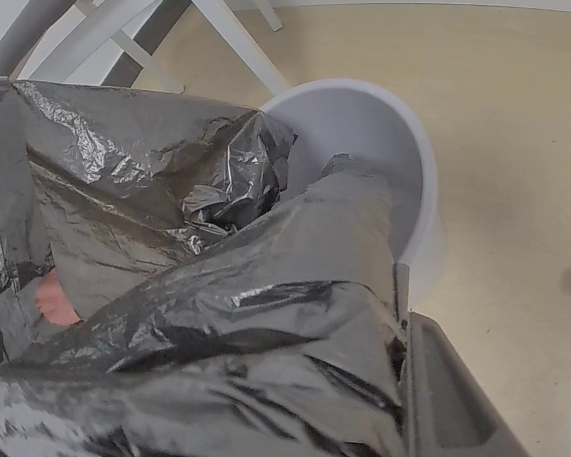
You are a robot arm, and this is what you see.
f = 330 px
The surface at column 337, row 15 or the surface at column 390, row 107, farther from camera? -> surface at column 337, row 15
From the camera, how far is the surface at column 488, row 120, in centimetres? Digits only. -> 42.5
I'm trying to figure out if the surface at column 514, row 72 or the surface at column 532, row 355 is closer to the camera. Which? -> surface at column 532, row 355
